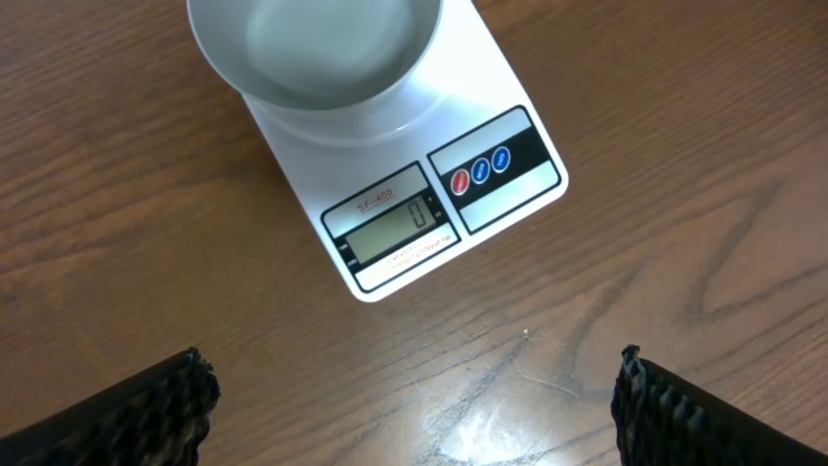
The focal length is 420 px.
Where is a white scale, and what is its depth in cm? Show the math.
Pixel: (415, 179)
Opposite edges: (302, 205), (520, 87)
Size in pixels = sqrt((520 - 302)^2 + (205 - 87)^2) = 248 px
Real size: about 14.9 cm
Depth = focal length * real size / size in pixels = 420 * 14.9 / 248 = 25.2 cm
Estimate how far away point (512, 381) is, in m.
0.263
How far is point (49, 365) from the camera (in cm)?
25.6
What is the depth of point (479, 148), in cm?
25.3
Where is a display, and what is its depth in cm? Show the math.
Pixel: (409, 219)
Opposite edges: (352, 250), (429, 208)
Size in pixels = sqrt((429 - 352)^2 + (250 - 208)^2) = 88 px
Real size: about 5.1 cm
Depth = focal length * real size / size in pixels = 420 * 5.1 / 88 = 24.3 cm
